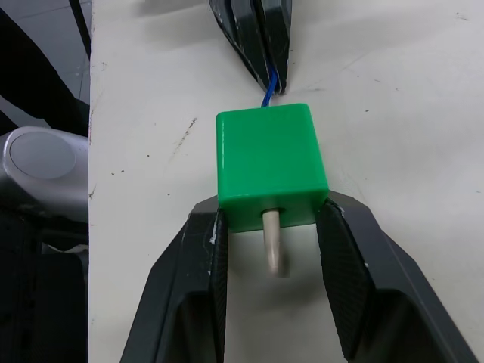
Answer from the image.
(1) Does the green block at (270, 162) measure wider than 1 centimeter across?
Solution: yes
